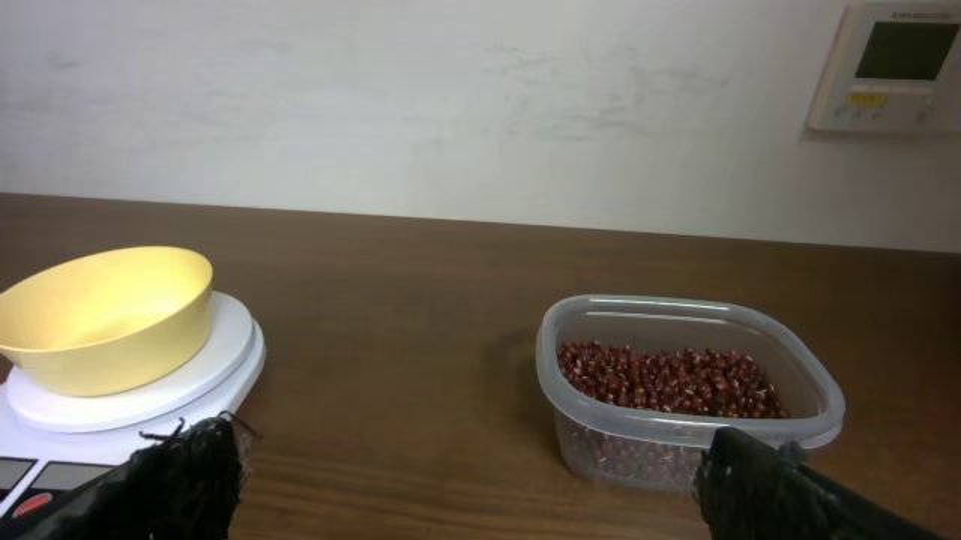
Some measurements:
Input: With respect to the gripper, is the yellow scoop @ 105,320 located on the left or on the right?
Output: left
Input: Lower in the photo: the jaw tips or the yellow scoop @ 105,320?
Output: the jaw tips
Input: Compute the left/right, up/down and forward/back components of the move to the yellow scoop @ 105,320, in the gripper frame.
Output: left 26.2 centimeters; down 10.2 centimeters; forward 22.1 centimeters
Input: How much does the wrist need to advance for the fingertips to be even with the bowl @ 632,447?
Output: 12.3 centimeters
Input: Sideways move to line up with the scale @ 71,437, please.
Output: left 23.3 centimeters
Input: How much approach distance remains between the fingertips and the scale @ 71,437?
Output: 13.8 centimeters
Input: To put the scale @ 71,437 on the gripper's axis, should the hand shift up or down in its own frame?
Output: down
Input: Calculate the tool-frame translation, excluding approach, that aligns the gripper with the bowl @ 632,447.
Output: right 8.2 centimeters; down 12.1 centimeters
